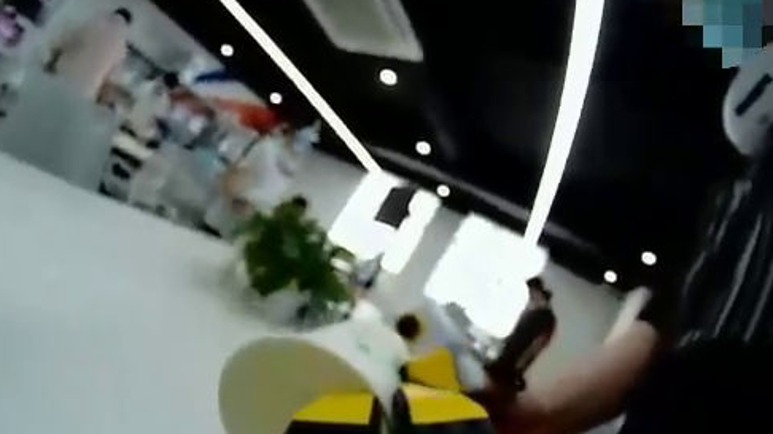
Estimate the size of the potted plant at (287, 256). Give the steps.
Actual size ≈ 34.3 cm
Endpoints: (253, 215), (333, 311)
Size in pixels = √((333 − 253)² + (311 − 215)²) = 125 px
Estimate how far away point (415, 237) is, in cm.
577.1
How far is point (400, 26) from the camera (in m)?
2.013
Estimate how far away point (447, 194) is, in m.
5.783
